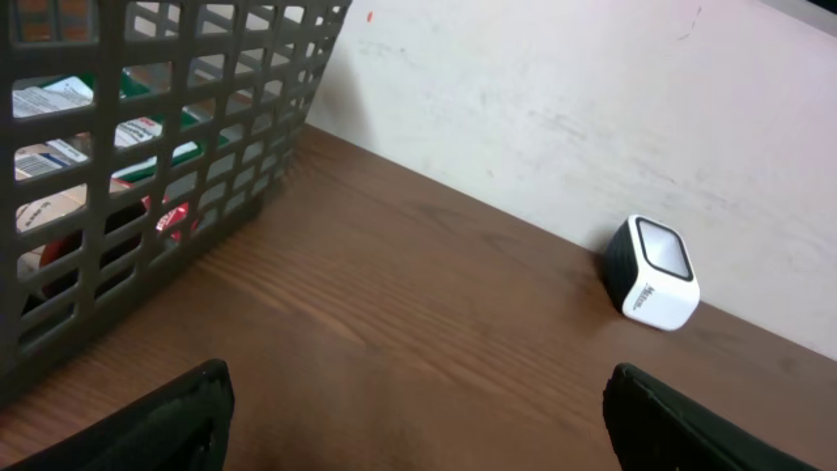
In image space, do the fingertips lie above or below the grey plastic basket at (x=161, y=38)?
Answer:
Below.
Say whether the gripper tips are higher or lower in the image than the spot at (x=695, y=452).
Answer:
Higher.
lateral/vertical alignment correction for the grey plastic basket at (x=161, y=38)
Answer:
9.7 centimeters left and 6.9 centimeters up.
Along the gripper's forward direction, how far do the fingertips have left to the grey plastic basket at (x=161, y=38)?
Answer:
10.3 centimeters.
